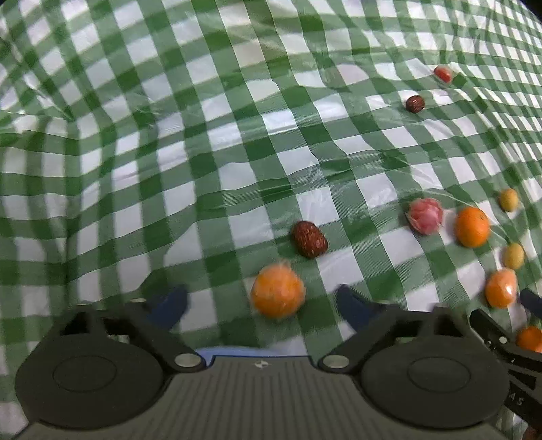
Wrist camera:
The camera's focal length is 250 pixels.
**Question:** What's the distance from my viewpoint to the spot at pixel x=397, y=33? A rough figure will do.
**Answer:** 26 cm.

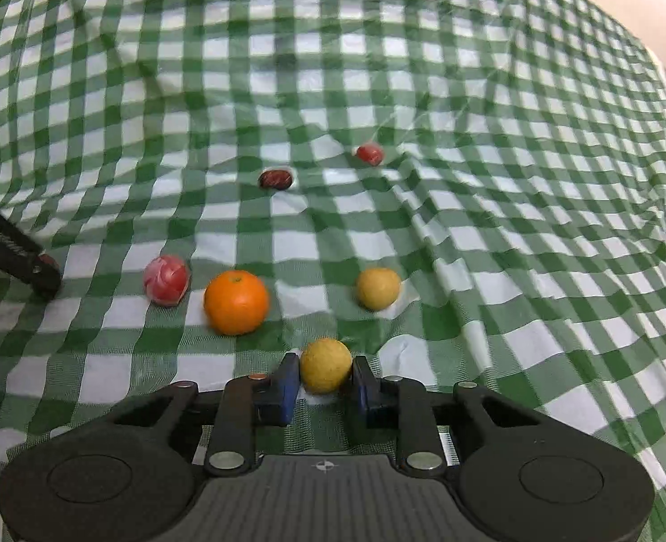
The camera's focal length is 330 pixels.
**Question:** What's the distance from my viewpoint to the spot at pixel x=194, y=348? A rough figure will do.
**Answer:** 17 cm.

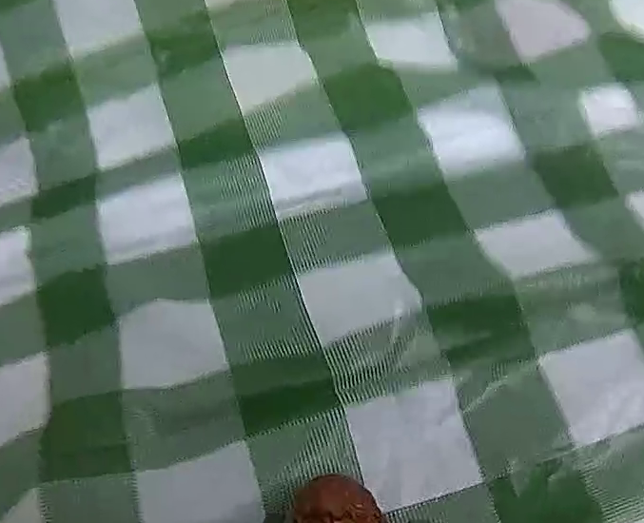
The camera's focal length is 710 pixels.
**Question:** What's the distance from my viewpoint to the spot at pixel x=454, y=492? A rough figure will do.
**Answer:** 18 cm.

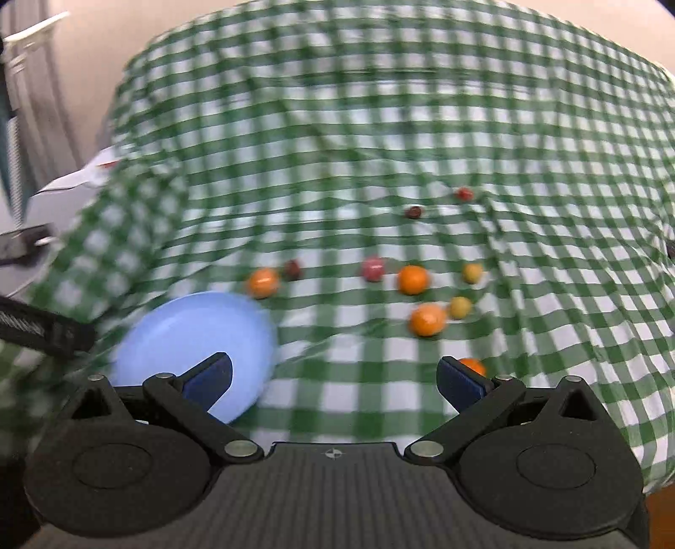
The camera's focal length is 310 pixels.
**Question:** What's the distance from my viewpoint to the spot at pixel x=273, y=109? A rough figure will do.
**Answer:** 55 cm.

